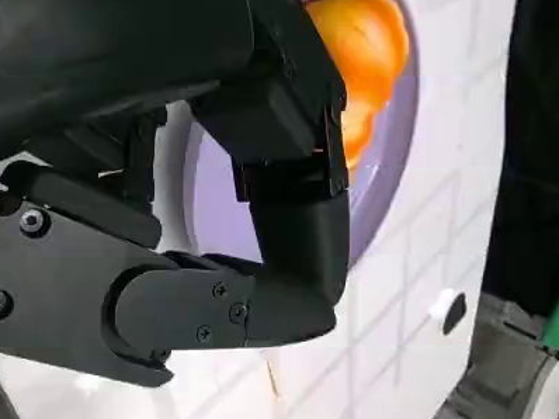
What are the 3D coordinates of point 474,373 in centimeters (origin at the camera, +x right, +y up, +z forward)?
(53.4, -45.2, 152.8)

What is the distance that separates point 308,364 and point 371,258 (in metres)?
0.10

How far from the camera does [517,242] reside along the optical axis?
3.487 ft

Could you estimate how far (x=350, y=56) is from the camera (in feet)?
0.82

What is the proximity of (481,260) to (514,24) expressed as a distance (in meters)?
0.40

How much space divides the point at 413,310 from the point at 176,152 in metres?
0.41

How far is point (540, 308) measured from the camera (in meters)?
1.11

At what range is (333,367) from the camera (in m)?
0.48

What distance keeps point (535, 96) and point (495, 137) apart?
1.201 feet

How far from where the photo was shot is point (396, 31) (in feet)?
0.88

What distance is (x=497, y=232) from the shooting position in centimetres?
107.7

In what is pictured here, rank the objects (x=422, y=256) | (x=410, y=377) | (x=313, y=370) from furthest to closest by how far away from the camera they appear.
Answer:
(x=410, y=377) > (x=422, y=256) > (x=313, y=370)

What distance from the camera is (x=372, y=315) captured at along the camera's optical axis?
0.51m

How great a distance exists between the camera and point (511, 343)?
53.48 inches

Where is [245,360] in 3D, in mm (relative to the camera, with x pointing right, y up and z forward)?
(-23, -101, 368)

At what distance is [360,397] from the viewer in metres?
0.56

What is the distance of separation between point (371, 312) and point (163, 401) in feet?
0.80

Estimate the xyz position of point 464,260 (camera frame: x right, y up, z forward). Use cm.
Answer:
(22.1, -6.2, 67.0)

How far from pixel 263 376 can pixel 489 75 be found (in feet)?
1.16

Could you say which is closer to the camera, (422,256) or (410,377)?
(422,256)

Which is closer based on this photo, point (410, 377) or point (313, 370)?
point (313, 370)

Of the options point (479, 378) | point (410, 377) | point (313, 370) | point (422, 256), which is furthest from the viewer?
point (479, 378)
